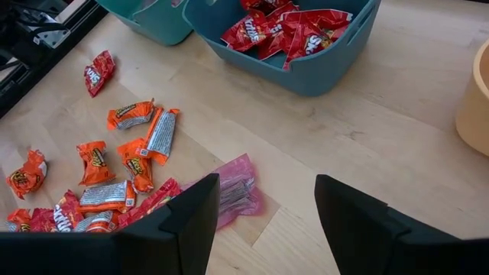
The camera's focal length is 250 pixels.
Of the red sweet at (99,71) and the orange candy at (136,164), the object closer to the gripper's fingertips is the orange candy.
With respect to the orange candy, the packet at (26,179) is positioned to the left in the frame.
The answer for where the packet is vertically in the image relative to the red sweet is down.
